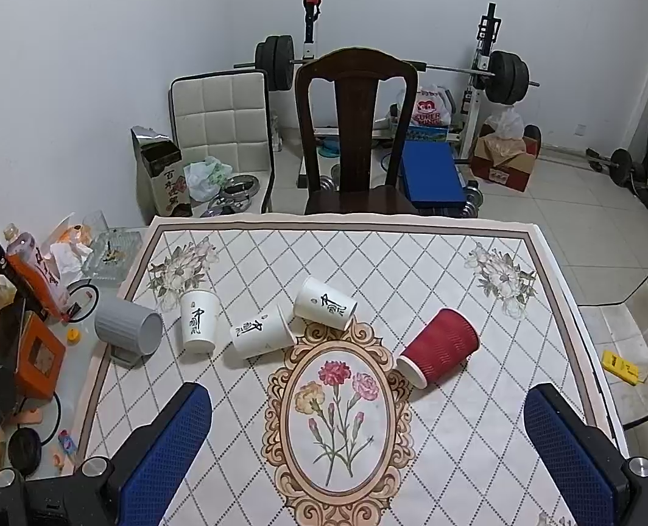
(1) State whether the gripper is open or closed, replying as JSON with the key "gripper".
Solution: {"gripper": "open"}
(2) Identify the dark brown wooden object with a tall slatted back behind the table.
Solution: It is a wooden chair.
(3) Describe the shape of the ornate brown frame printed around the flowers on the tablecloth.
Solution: The ornate frame is oval.
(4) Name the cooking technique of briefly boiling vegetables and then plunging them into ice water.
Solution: Blanching
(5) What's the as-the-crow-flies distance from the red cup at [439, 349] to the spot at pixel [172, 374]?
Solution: Approximately 424 mm
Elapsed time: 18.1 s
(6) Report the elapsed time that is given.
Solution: The elapsed time is 18.1 s.
